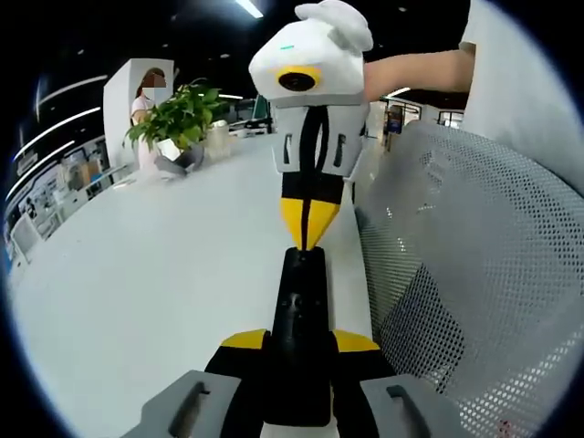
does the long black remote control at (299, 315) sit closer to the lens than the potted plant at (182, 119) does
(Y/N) Y
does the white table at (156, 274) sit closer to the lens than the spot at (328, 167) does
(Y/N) N
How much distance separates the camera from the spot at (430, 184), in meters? 0.158 m
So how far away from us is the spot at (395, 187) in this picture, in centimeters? 20.9 cm
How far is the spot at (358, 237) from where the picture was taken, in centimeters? 22.0 cm
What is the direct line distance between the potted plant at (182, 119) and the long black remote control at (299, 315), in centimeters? 65.1 cm
